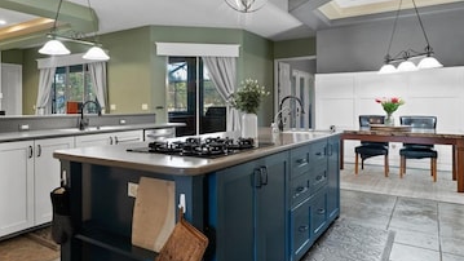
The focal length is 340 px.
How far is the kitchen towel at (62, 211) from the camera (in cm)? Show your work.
Edge pixels: (60, 185), (61, 245)
Physical span ≈ 31.6 cm
Apparent span = √((61 - 60)² + (245 - 185)²) = 60 px
Distance from the camera = focal length · physical span / apparent span = 340 · 31.6 / 60 = 179.1 cm
